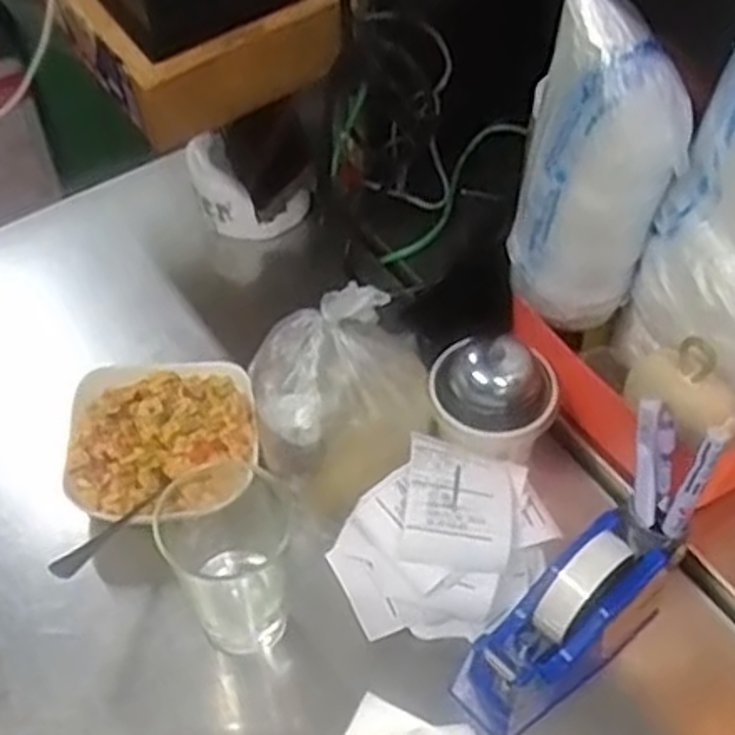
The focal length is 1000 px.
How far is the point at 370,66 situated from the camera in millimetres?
868

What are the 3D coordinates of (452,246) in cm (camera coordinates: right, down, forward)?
(8.0, -11.0, 95.1)

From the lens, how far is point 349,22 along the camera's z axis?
82.4 centimetres

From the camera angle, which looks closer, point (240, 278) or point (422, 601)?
point (422, 601)

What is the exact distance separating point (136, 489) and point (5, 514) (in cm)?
12.0

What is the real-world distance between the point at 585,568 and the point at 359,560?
16.6 centimetres

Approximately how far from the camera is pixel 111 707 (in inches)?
27.07

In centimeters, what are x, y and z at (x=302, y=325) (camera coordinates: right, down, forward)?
(-4.8, -2.9, 73.9)

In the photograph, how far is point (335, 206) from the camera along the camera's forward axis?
3.200 feet

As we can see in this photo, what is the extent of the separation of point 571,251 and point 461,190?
28.7cm

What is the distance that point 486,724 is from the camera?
0.680 metres

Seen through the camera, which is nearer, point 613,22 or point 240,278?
point 613,22

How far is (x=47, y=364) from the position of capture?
0.918 meters

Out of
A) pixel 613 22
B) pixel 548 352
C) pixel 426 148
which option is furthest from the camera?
pixel 426 148

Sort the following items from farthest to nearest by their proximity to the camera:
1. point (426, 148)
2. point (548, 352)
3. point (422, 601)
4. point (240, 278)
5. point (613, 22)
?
point (240, 278) → point (426, 148) → point (548, 352) → point (422, 601) → point (613, 22)

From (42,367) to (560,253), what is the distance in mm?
482

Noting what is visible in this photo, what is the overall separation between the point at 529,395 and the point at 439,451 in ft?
0.283

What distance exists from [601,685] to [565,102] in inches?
15.71

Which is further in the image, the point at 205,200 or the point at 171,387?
the point at 205,200

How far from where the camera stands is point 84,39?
82.8cm

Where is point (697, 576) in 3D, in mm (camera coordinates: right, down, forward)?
(244, 155, 718)

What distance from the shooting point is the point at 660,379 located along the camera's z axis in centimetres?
68.9

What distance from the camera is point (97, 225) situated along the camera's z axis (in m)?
0.980
